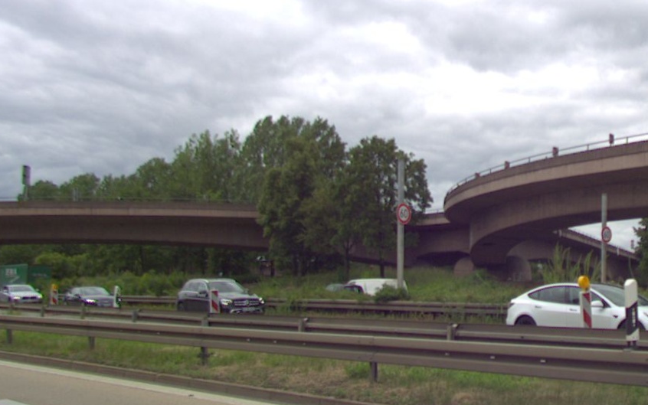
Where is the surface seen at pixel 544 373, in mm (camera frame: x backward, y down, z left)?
(-7082, 1609, -2133)

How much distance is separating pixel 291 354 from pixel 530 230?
43833 millimetres

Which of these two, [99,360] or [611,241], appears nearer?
[99,360]

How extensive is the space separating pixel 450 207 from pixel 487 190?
11799 mm

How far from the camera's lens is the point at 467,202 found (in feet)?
186

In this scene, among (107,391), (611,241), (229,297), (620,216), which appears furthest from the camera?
(620,216)

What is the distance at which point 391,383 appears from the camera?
30.4 feet

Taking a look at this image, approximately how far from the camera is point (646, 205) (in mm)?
37087

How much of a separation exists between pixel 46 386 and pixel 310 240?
169 ft

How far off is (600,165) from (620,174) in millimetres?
1248

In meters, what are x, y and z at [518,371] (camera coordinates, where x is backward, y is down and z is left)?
(-7.35, 1.64, -1.93)

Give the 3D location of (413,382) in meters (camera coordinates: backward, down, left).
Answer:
(-8.92, 2.07, -1.05)

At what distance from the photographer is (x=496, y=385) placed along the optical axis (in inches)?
325

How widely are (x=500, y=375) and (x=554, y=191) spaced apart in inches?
1503

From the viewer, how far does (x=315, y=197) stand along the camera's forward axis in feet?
220

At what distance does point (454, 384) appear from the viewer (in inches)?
342

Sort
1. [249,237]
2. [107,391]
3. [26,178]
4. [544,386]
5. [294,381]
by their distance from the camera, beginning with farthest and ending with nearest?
[249,237]
[26,178]
[107,391]
[294,381]
[544,386]

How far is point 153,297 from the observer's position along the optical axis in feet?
147

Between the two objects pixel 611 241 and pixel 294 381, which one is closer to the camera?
pixel 294 381

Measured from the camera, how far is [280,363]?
1168cm

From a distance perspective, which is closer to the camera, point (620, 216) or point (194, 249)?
point (620, 216)

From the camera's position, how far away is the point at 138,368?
13112 millimetres

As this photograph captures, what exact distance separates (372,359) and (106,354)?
23.2ft
